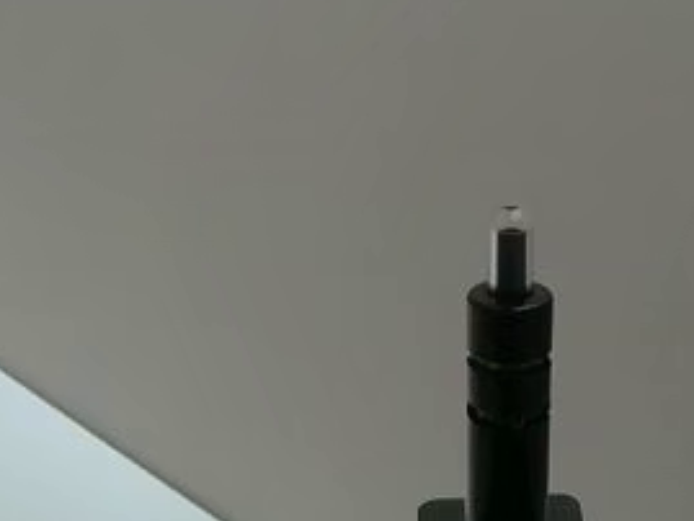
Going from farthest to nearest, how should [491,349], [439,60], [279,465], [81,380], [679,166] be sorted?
[81,380], [279,465], [439,60], [679,166], [491,349]

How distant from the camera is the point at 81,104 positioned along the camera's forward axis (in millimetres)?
483

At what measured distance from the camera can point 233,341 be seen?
0.456 metres

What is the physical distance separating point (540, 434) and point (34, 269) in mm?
426

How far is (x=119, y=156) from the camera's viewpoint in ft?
1.562

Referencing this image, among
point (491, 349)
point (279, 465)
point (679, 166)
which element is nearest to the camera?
point (491, 349)

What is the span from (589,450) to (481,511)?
0.814 feet

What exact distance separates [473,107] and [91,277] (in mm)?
217

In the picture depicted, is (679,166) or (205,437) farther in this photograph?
(205,437)

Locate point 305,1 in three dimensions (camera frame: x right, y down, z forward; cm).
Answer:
(-1.6, -10.4, 40.7)

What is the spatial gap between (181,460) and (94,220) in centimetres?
11.9

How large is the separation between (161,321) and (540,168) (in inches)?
7.91

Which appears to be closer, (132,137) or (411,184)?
(411,184)

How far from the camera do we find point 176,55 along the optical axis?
448mm

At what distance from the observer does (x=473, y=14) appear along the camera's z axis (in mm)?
368

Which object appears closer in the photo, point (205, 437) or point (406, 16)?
point (406, 16)

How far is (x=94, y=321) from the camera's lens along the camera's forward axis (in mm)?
501

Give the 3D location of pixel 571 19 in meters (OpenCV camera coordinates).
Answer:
(0.079, -0.085, 0.347)

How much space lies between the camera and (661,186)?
33.8 centimetres

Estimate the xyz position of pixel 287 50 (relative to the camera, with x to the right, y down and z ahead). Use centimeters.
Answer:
(-2.3, -8.6, 41.6)

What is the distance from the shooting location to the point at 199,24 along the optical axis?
43.8 cm

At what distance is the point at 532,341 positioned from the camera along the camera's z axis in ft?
0.405

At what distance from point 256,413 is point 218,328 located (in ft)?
0.135
